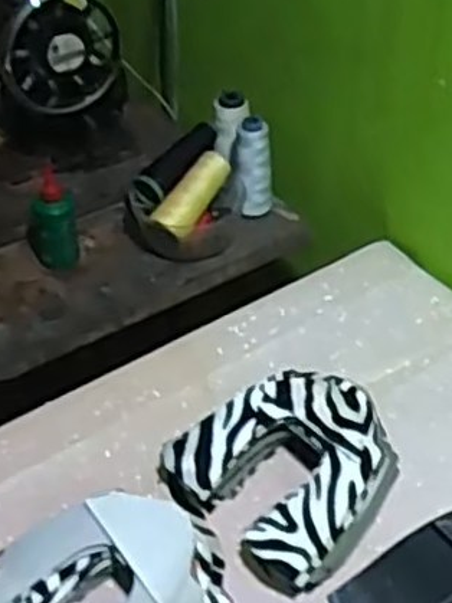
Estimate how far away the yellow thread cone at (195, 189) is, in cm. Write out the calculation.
Opposite edges: (226, 159), (164, 230)
Real size ≈ 10.1 cm
Size in pixels = √((226 - 164)² + (230 - 159)²) = 94 px
Focal length ≈ 910 px
Depth = focal length × real size / size in pixels = 910 × 10.1 / 94 = 97.8 cm
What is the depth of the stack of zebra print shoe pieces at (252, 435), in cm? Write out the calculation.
Opposite edges: (376, 409), (242, 558)
Real size ≈ 15.8 cm
Size in pixels = √((376 - 242)² + (558 - 409)²) = 200 px
Depth = focal length × real size / size in pixels = 910 × 15.8 / 200 = 71.9 cm
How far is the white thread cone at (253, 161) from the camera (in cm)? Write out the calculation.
Opposite edges: (250, 116), (255, 218)
Real size ≈ 11.3 cm
Size in pixels = √((255 - 250)² + (218 - 116)²) = 102 px
Depth = focal length × real size / size in pixels = 910 × 11.3 / 102 = 100.8 cm
